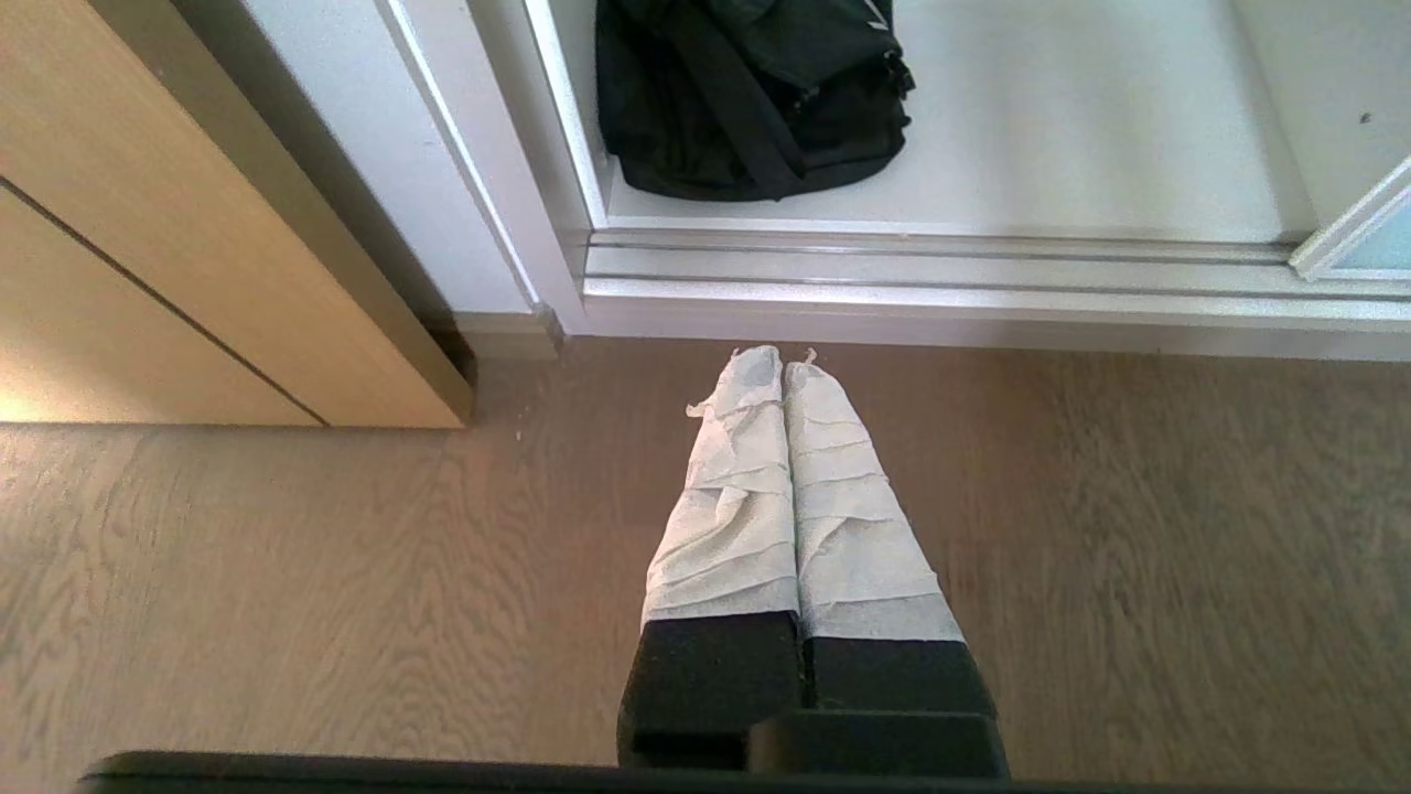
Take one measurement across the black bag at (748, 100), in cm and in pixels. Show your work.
Real span ≈ 33.8 cm
Endpoints: (599, 100), (901, 100)
Apparent span = 901 − 599 = 302 px
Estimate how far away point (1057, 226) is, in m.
0.782
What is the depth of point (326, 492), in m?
0.764
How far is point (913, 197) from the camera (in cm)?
80.2
